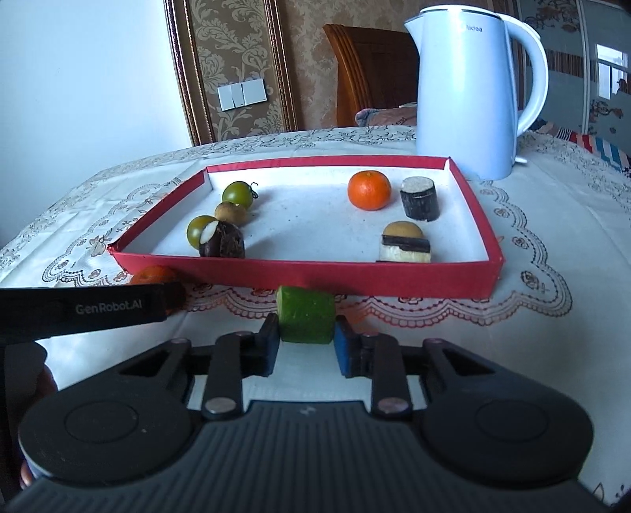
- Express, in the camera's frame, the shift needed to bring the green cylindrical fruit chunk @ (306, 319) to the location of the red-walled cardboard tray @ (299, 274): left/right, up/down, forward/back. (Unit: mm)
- 4 mm left / 17 mm up / 56 mm forward
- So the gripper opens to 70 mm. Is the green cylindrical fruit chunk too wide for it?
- no
